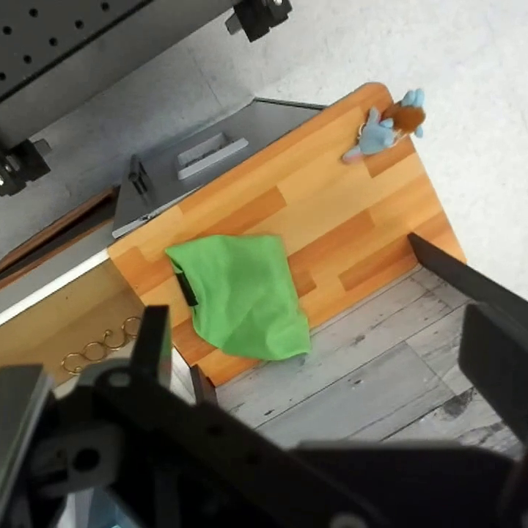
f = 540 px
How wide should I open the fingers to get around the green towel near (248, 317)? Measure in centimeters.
About 13.7 centimeters.
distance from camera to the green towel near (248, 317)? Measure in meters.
Depth: 0.685 meters.
